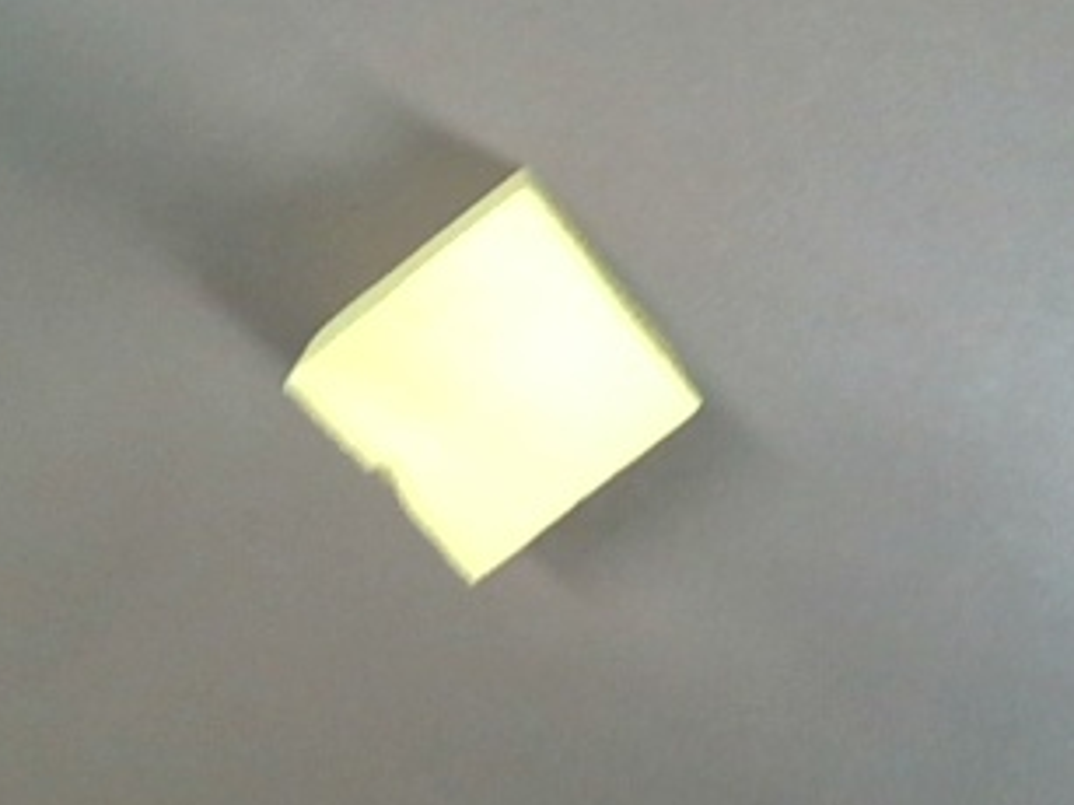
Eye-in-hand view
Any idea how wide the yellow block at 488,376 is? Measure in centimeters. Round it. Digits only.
6
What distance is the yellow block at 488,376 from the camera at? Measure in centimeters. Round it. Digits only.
28
